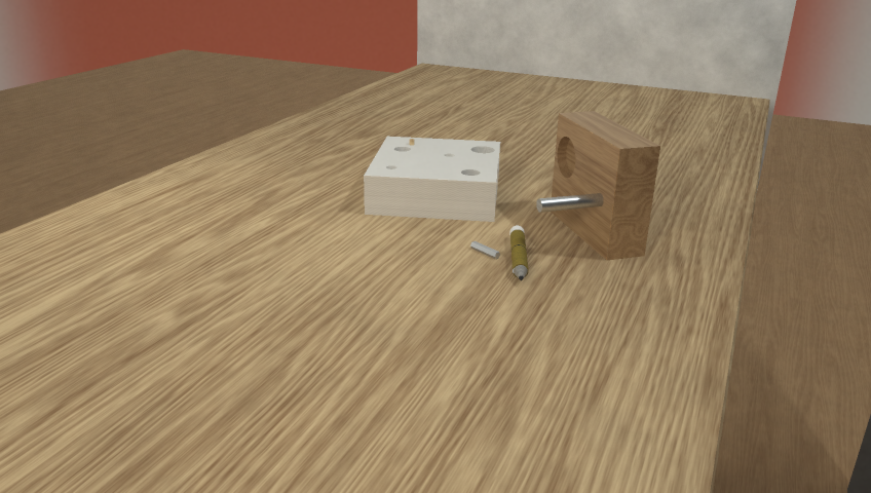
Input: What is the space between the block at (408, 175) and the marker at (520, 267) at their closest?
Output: 5 centimeters
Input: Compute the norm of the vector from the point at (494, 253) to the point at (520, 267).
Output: 5 centimeters
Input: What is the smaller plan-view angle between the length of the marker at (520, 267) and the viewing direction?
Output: 3°
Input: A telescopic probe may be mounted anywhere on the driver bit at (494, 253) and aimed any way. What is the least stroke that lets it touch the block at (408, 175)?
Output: 7 centimeters
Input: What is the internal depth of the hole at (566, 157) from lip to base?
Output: 1 centimeter
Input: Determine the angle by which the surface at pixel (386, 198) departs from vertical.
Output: 0°
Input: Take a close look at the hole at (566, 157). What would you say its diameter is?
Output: 5 centimeters
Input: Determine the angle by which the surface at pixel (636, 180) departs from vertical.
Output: 0°
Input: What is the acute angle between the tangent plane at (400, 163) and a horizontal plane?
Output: 1°
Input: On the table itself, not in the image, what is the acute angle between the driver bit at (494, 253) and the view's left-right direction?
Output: 48°
